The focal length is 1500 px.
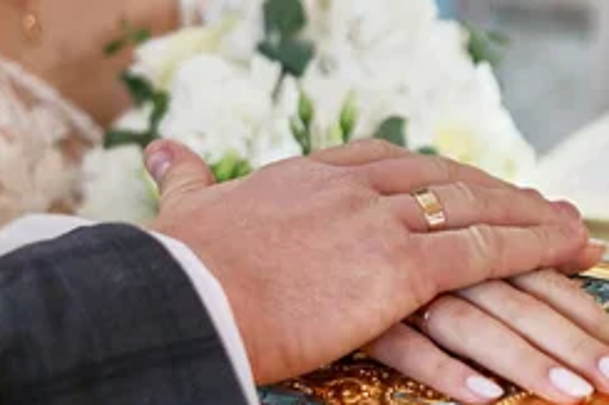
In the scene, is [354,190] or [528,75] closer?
[354,190]

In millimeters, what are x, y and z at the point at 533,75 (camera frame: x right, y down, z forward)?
(551, -306, 3590)

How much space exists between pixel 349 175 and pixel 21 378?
0.76 feet

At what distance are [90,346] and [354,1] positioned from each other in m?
0.50

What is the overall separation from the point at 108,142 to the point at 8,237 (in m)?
0.25

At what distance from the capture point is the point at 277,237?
751 millimetres

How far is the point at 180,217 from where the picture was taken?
2.55ft

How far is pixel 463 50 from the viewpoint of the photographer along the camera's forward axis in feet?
3.67

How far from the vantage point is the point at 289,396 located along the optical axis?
725mm

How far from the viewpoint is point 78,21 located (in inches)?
52.4

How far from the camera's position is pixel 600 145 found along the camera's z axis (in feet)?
3.95

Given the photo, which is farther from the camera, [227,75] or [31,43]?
[31,43]

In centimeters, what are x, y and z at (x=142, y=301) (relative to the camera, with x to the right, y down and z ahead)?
(-7, 4, 67)

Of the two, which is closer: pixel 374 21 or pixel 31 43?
pixel 374 21

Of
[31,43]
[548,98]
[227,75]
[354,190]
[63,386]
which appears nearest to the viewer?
[63,386]

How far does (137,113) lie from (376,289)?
0.47 m

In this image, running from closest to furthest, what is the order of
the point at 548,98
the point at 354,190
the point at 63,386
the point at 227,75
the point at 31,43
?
the point at 63,386 → the point at 354,190 → the point at 227,75 → the point at 31,43 → the point at 548,98

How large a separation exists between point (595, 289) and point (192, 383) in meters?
0.27

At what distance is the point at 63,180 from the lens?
1252mm

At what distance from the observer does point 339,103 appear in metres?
1.06

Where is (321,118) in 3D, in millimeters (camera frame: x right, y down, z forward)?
(13, -59, 1060)

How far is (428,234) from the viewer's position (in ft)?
2.57

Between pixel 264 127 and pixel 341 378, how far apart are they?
33 cm
